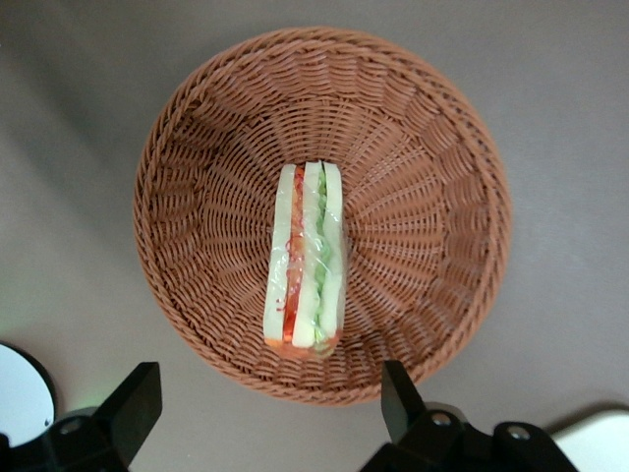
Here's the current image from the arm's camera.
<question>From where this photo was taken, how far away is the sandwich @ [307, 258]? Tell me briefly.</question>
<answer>The sandwich @ [307, 258] appears at a camera distance of 252 mm.</answer>
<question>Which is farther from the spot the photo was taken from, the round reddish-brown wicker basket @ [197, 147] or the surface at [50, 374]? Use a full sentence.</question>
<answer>Given the round reddish-brown wicker basket @ [197, 147] and the surface at [50, 374], the farther one from the lens is the surface at [50, 374].</answer>
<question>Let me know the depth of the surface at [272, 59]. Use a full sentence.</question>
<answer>From the viewpoint of this photo, the surface at [272, 59] is 273 mm away.</answer>
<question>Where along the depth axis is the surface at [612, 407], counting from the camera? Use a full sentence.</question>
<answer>The z-distance from the camera to the surface at [612, 407] is 337 mm.</answer>
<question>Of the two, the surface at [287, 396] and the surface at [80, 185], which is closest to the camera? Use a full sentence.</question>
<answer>Between the surface at [287, 396] and the surface at [80, 185], the one more in the foreground is the surface at [287, 396].</answer>
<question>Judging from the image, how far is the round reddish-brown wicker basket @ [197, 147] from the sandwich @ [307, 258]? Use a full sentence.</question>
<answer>distance from the round reddish-brown wicker basket @ [197, 147] to the sandwich @ [307, 258] is roughly 145 mm</answer>
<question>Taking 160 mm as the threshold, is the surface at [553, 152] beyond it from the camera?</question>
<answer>Yep.</answer>
